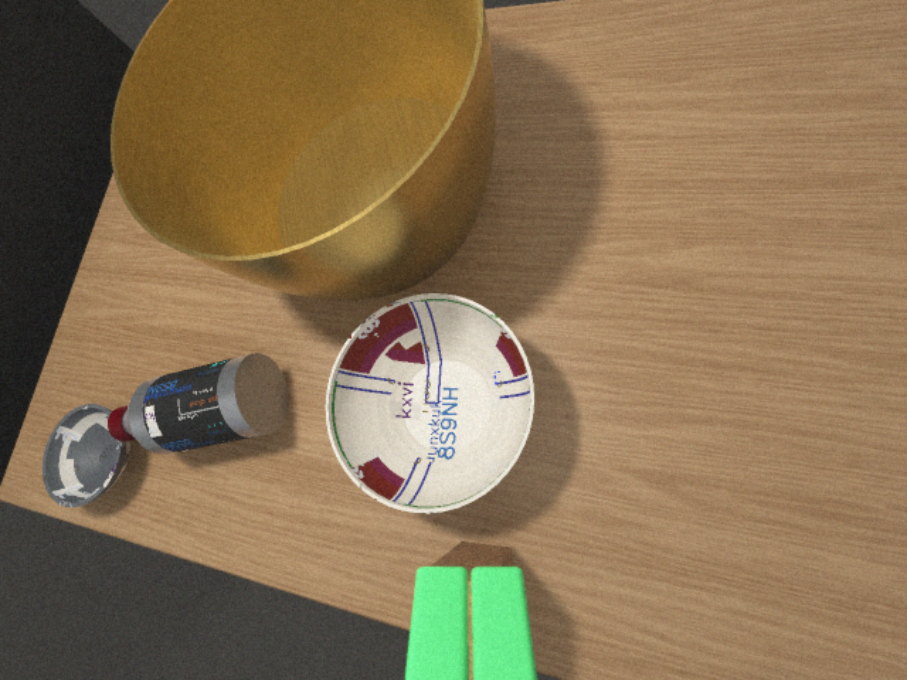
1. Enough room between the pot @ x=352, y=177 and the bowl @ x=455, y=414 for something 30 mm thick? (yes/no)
no
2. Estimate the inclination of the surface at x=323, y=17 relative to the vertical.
9°
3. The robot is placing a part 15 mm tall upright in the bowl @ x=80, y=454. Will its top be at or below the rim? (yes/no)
yes
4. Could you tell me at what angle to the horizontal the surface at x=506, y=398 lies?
49°
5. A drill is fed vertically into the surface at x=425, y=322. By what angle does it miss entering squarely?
57°
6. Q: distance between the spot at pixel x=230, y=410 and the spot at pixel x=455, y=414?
164 mm
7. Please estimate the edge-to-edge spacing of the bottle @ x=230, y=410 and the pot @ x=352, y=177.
55 mm
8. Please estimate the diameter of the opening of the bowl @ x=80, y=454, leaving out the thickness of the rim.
80 mm
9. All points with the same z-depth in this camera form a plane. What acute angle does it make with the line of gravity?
70°
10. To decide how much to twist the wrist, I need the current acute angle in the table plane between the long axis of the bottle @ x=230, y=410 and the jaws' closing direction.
9°
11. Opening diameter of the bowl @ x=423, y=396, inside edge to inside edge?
138 mm
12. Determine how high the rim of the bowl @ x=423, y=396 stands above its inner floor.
54 mm
